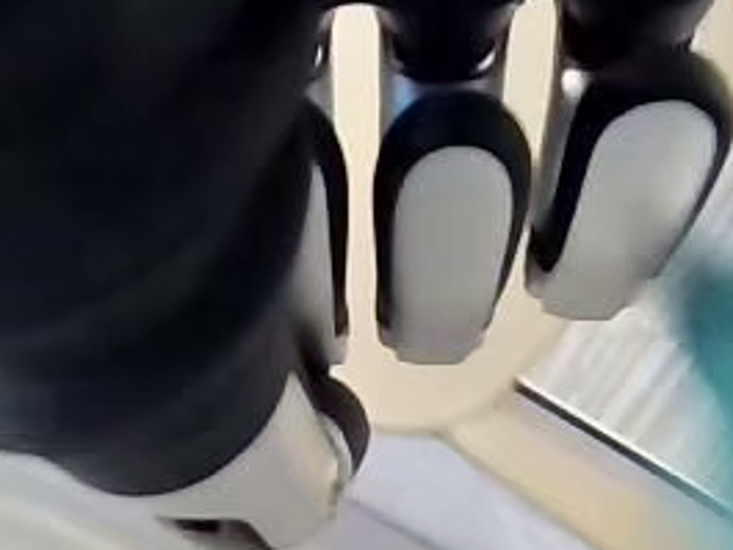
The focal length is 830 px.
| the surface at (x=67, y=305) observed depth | 0.061 m |
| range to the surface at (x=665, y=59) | 0.091 m |
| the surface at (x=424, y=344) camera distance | 0.119 m |
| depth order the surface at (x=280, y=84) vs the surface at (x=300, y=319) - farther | the surface at (x=300, y=319) |
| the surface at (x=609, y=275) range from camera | 0.117 m |
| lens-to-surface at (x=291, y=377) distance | 0.089 m |
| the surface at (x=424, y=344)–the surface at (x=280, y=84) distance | 0.063 m |
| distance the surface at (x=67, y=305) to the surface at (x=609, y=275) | 0.079 m |
